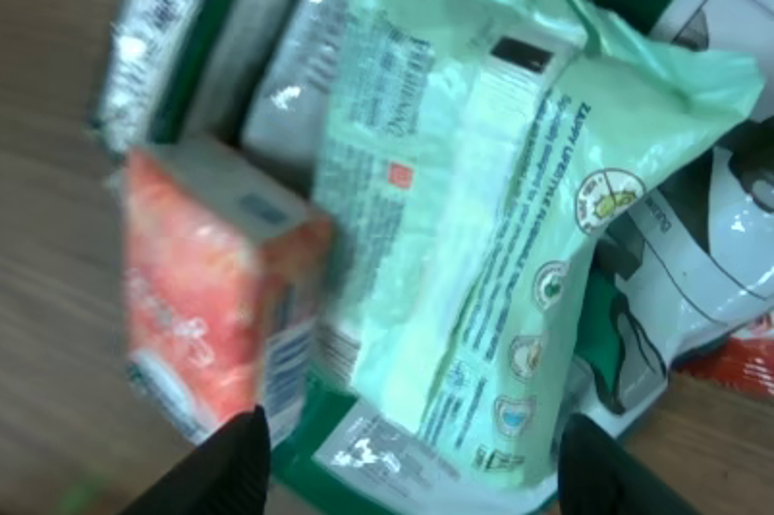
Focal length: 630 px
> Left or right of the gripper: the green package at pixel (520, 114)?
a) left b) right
b
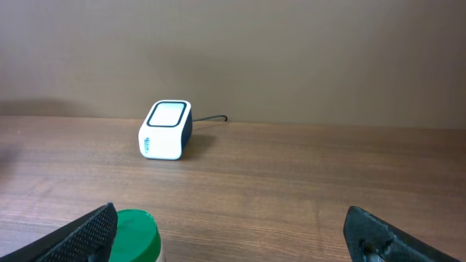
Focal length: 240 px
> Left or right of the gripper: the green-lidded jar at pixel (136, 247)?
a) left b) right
a
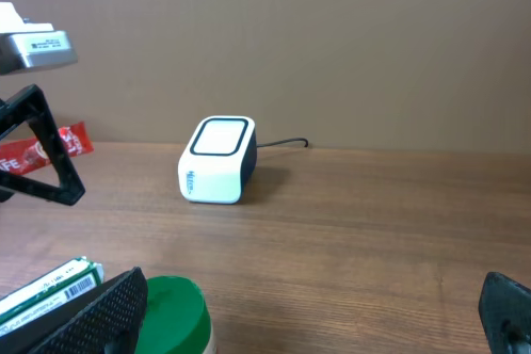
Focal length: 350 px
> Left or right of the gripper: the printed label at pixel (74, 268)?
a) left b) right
a
